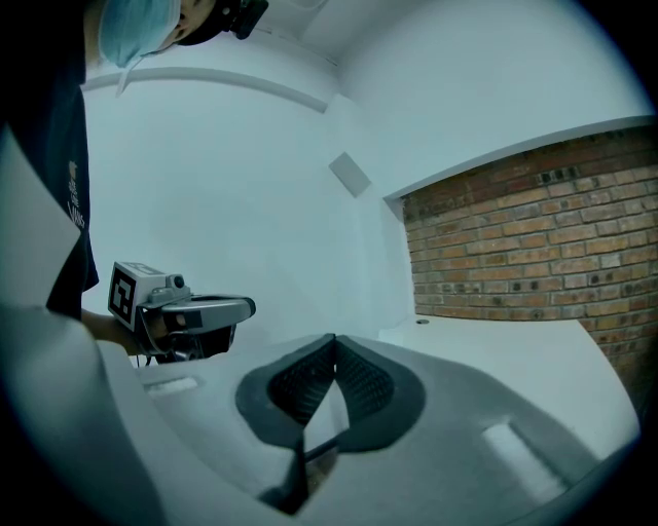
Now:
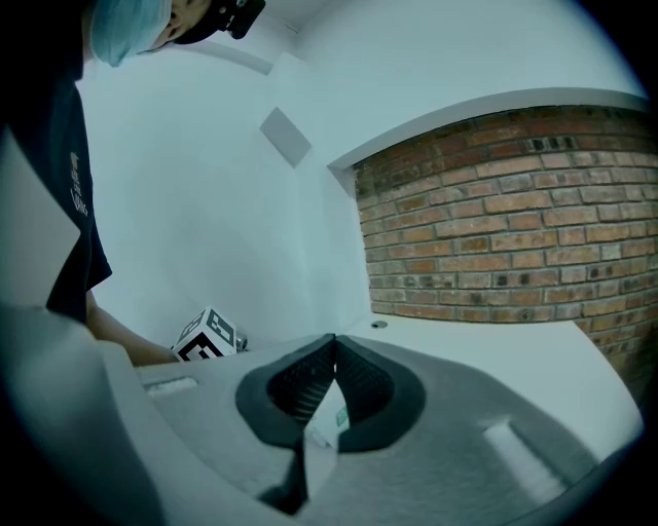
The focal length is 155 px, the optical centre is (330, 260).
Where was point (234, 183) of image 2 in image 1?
[317, 211]
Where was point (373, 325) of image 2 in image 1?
[418, 322]
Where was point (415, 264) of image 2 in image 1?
[451, 274]
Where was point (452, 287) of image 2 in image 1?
[479, 292]
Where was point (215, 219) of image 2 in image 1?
[306, 238]
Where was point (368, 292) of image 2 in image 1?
[413, 297]
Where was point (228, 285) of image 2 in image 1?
[315, 286]
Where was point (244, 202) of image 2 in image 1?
[324, 226]
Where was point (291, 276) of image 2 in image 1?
[356, 282]
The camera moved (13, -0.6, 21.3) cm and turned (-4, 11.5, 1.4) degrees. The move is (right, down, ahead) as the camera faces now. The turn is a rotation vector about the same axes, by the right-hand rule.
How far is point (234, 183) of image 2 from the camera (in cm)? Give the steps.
Same point in image 1: (317, 211)
Lens distortion: too large to triangulate
Estimated depth ≈ 47.2 cm
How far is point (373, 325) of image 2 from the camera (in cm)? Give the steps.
Same point in image 1: (418, 322)
Lens distortion: too large to triangulate
Estimated depth ≈ 58.9 cm
